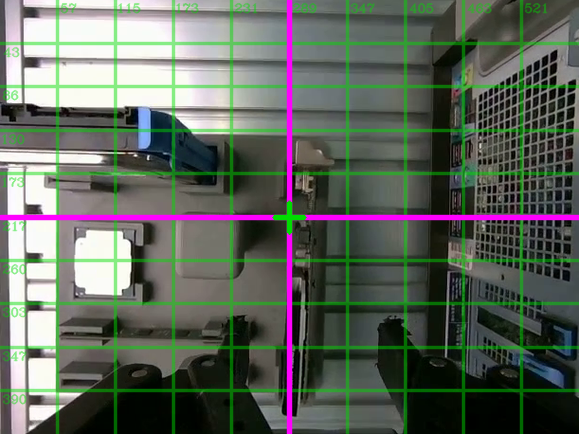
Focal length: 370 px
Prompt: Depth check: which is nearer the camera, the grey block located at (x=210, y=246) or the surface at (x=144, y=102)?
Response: the grey block located at (x=210, y=246)

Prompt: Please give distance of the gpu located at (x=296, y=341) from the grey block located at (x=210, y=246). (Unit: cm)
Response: 10 centimeters

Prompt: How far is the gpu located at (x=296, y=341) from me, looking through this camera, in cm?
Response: 23 centimeters

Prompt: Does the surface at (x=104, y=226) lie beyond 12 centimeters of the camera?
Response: yes

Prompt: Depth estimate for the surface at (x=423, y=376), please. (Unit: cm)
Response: 9 centimeters

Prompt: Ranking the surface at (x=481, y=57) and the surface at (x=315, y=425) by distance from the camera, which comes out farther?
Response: the surface at (x=315, y=425)

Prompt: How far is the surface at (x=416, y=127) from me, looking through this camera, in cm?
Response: 30 centimeters

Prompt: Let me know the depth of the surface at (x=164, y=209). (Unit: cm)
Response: 30 centimeters

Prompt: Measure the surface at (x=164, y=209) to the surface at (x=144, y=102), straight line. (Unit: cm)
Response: 9 centimeters

